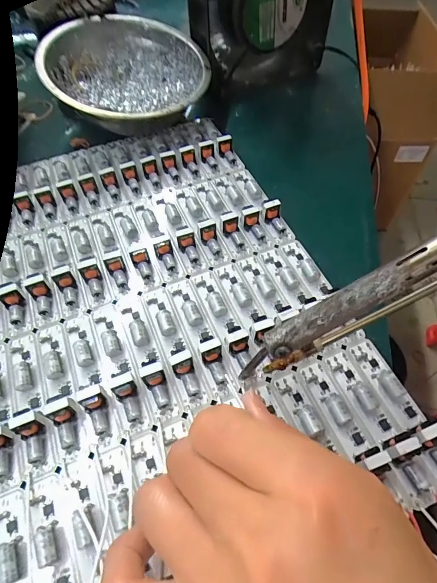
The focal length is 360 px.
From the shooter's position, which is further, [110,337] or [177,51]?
[177,51]

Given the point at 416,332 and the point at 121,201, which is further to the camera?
the point at 416,332

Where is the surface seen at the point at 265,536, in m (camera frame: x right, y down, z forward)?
(0.012, 0.064, 0.095)

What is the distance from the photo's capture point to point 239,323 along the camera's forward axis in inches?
7.89

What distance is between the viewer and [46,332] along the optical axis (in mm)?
199

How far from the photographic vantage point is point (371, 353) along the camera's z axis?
0.191 m

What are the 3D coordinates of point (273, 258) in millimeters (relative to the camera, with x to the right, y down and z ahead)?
(34, -21, 225)

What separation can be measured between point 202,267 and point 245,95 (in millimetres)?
205

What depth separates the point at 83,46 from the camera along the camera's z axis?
0.309m

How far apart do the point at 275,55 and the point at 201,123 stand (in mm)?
99

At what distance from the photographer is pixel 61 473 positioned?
16.0 centimetres

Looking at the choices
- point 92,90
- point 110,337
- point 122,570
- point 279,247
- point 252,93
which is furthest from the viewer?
point 252,93

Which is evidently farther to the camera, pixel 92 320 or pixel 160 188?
pixel 160 188

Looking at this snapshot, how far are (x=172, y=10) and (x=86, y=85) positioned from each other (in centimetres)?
33.1

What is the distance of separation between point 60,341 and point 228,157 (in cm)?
17.7

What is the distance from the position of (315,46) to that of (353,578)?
1.298ft

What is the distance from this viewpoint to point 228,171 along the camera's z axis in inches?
10.69

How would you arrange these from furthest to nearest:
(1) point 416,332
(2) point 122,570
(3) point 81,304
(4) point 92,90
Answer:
1. (1) point 416,332
2. (4) point 92,90
3. (3) point 81,304
4. (2) point 122,570

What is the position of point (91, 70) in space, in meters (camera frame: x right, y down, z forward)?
(-0.111, -0.193, 0.316)

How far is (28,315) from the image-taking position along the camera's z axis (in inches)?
8.03

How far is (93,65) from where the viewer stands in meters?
0.317

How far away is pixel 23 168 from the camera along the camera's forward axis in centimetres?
27.8

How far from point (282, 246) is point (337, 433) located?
0.374 feet
